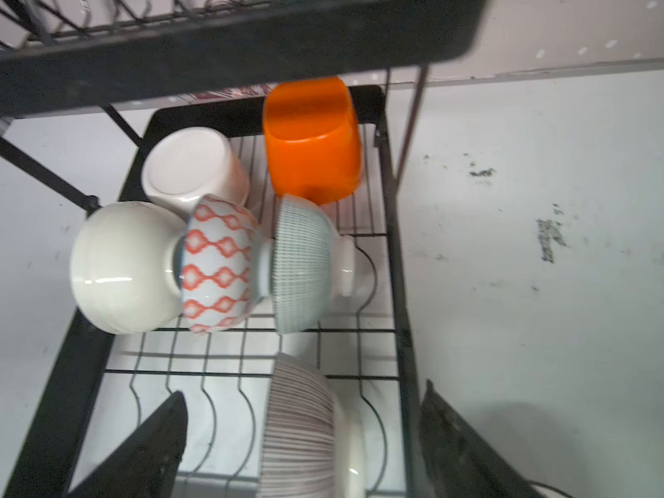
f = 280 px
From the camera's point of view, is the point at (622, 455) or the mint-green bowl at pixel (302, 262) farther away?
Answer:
The point at (622, 455)
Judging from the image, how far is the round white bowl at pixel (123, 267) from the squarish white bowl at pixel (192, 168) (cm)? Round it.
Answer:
12 centimetres
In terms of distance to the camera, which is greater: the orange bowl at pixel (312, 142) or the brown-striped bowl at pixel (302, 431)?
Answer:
The orange bowl
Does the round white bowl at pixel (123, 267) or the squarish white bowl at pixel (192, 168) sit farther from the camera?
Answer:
The squarish white bowl
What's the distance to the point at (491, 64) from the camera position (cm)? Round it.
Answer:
42 centimetres
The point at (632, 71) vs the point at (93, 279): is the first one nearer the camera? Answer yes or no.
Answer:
No
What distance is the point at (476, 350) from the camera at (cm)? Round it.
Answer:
27 centimetres
